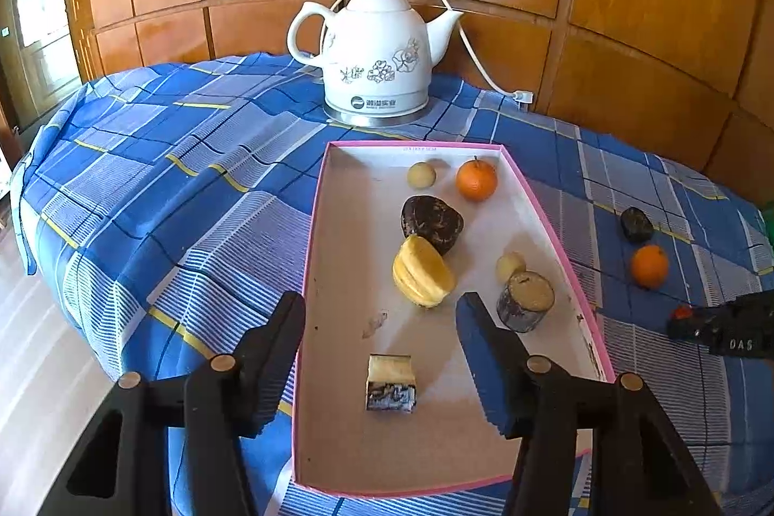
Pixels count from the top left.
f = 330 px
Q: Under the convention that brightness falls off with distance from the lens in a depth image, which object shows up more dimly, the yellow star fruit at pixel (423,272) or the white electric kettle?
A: the white electric kettle
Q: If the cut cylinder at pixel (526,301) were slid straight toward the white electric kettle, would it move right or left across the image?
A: left
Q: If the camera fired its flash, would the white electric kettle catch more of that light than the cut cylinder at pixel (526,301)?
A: no
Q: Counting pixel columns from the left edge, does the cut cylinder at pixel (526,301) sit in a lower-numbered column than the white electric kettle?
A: no
